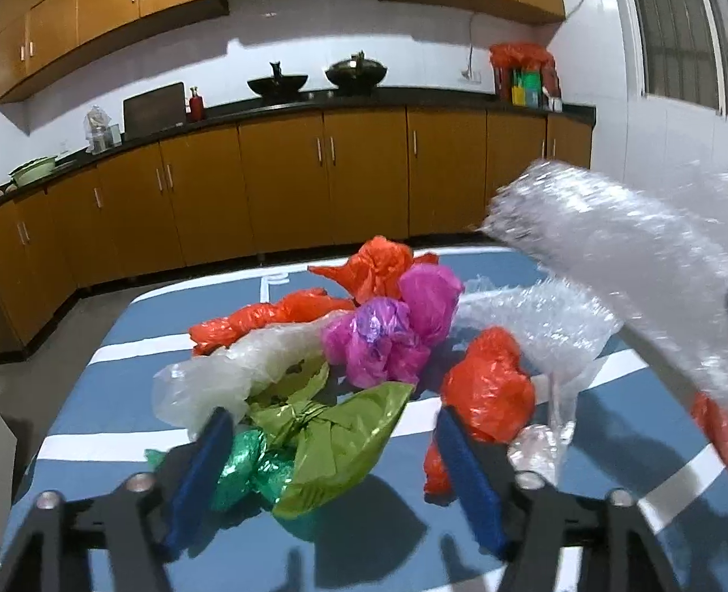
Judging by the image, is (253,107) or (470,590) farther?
(253,107)

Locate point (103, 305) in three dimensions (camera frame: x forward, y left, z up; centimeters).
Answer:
(142.1, 132.7, -2.0)

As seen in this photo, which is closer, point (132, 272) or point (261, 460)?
point (261, 460)

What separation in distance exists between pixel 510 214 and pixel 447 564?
0.596 ft

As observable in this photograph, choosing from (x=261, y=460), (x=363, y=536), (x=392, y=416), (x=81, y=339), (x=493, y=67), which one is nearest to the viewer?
(x=392, y=416)

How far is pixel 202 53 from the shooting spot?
58.98 inches

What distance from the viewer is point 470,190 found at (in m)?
1.639

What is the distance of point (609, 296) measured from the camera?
14.1 cm

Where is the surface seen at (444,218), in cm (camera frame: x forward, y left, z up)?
(169.3, -40.7, 39.3)

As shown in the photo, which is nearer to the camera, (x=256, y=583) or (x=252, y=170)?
(x=256, y=583)

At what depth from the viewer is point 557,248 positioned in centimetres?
15.5

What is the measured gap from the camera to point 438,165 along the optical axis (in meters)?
1.554

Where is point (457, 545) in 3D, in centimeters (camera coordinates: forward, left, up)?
(13.8, -5.1, -12.4)

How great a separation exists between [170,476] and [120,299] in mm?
1834

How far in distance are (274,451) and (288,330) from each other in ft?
0.264

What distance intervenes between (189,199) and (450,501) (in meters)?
1.614

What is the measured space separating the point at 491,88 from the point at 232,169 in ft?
5.525

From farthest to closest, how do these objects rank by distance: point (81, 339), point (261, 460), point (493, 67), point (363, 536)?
point (493, 67), point (81, 339), point (261, 460), point (363, 536)

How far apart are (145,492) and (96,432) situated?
223 millimetres

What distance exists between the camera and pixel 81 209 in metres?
1.286

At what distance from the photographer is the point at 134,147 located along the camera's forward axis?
124.0 centimetres

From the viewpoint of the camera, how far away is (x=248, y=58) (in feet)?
5.166

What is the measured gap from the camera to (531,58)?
1571 mm
